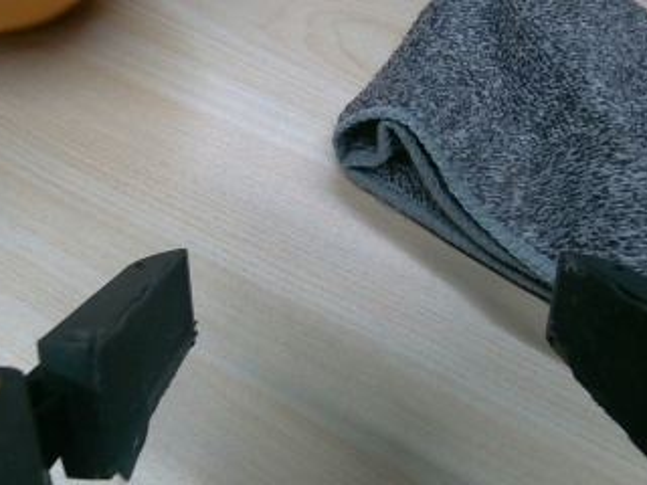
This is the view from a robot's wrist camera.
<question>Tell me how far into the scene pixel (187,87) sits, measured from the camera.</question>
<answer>0.181 metres</answer>
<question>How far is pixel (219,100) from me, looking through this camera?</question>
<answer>0.179 metres</answer>
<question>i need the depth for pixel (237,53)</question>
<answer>0.189 metres</answer>
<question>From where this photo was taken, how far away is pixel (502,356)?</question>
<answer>0.140 metres</answer>
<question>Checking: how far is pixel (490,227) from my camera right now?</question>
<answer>0.133 metres</answer>
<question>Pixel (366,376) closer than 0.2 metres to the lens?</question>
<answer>yep</answer>
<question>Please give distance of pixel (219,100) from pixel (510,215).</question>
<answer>0.120 metres</answer>
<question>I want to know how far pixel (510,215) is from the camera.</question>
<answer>0.135 metres</answer>
